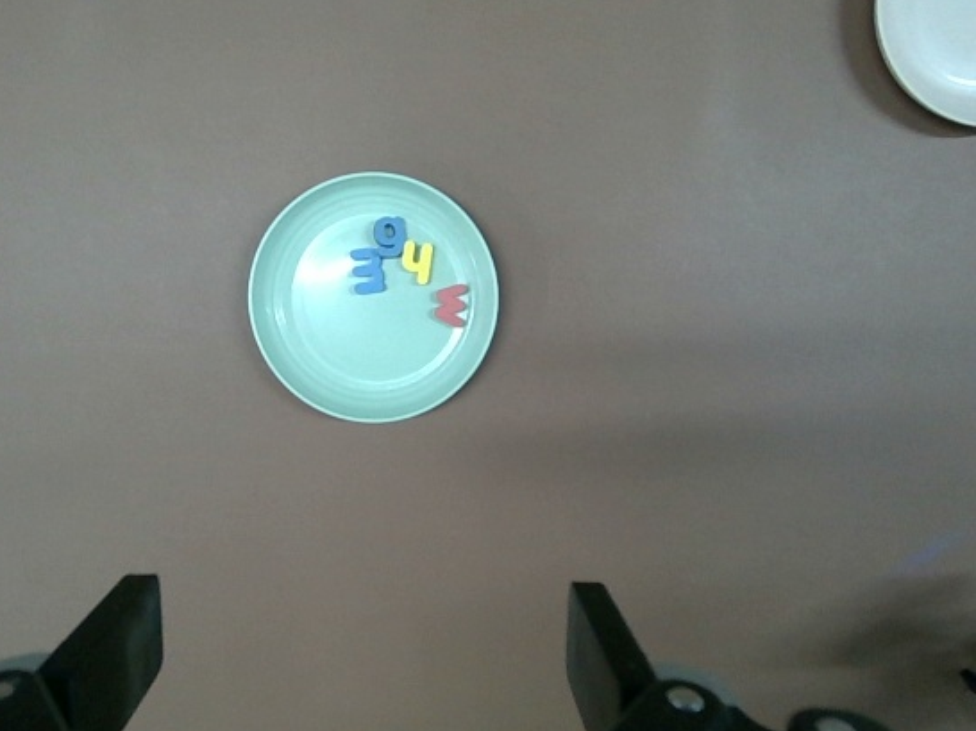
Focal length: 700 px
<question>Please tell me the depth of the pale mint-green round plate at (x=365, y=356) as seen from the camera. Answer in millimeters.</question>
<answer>Roughly 577 millimeters</answer>
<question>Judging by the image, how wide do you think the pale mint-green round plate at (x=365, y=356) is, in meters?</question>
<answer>Roughly 0.20 meters</answer>
